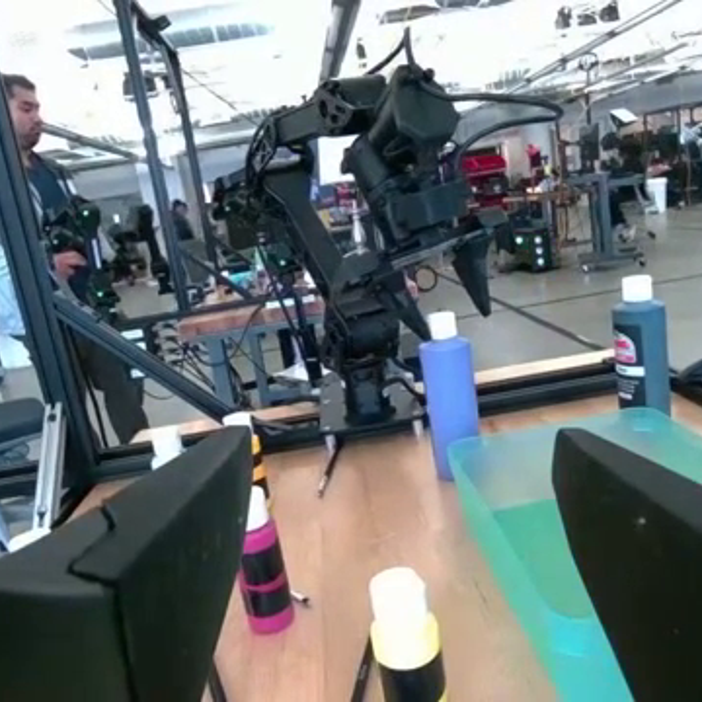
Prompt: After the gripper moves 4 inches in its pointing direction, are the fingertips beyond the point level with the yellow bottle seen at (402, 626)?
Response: Nope

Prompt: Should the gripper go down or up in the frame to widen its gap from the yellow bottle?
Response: Up

